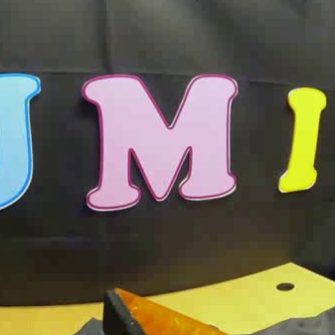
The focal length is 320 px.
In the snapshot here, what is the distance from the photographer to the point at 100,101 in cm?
63.0

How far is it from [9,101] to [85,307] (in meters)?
0.622

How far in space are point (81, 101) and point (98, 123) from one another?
0.063 meters

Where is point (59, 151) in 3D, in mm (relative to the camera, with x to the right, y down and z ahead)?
(-217, -37, 617)

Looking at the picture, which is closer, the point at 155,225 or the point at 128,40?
the point at 128,40

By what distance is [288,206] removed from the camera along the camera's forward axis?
884mm

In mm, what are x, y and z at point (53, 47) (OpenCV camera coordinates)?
(-217, -282, 578)

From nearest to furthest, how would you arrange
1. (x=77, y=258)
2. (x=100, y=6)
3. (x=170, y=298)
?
(x=100, y=6) → (x=77, y=258) → (x=170, y=298)

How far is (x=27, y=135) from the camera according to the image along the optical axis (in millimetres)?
581

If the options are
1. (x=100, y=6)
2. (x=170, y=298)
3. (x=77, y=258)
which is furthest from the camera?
(x=170, y=298)

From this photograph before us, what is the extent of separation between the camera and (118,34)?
0.627m

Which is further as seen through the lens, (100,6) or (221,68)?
(221,68)

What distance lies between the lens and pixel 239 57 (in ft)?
2.438

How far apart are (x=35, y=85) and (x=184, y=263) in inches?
23.90

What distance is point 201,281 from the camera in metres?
0.849

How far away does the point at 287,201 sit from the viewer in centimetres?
87.7

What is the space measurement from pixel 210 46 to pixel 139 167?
1.189 ft

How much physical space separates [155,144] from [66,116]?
0.199 m

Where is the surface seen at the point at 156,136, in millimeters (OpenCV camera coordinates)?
(-23, -73, 682)

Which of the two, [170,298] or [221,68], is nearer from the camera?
[221,68]

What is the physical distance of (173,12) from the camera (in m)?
0.666

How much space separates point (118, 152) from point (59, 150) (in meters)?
0.125

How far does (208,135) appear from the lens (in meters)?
0.727
